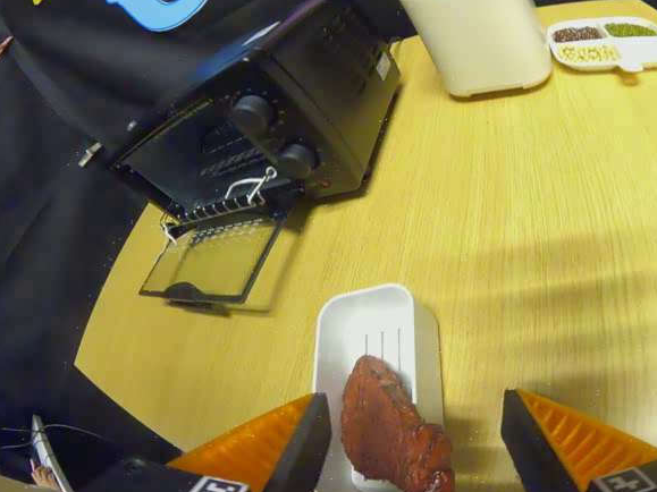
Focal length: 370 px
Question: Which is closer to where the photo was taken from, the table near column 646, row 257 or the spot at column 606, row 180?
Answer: The table near column 646, row 257.

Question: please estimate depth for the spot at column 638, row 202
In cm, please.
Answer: Around 20.0 centimeters.

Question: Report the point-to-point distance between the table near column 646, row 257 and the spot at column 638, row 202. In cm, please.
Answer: Around 5.6 centimeters.

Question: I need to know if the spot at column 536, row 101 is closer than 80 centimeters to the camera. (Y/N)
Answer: Y.

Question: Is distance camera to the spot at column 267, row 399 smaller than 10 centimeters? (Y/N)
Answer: N.

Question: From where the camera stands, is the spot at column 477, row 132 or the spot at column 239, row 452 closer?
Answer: The spot at column 239, row 452.

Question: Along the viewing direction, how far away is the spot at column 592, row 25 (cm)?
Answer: Around 31.9 centimeters.

